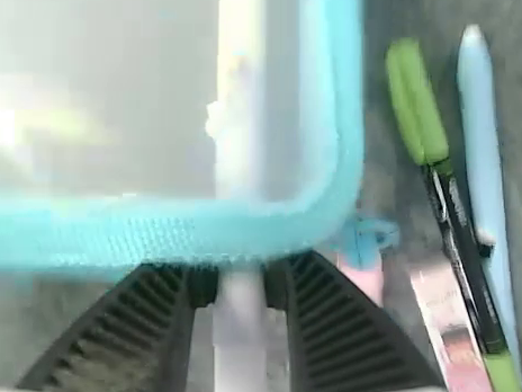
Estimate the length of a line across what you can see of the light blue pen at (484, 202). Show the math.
Real size ≈ 1.2 cm
Endpoints: (472, 204), (503, 201)
Size in pixels = √((503 - 472)² + (204 - 201)²) = 31 px
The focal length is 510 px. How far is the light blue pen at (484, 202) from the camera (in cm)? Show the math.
Depth = focal length · real size / size in pixels = 510 · 1.2 / 31 = 19.7 cm
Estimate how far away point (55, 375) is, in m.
0.08
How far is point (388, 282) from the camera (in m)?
0.20
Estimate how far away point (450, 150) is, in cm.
18.8
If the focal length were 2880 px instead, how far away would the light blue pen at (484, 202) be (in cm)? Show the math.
Depth = focal length · real size / size in pixels = 2880 · 1.2 / 31 = 111.5 cm
